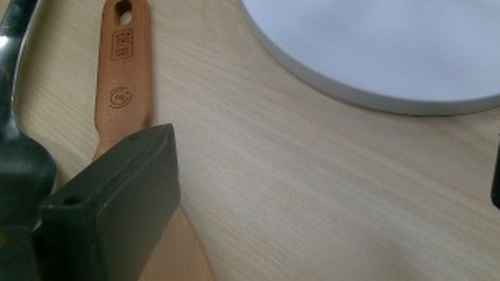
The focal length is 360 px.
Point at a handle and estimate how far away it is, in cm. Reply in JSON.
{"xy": [124, 78], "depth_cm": 17.3}
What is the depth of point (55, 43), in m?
0.195
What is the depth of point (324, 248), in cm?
14.3
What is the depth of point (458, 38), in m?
0.180
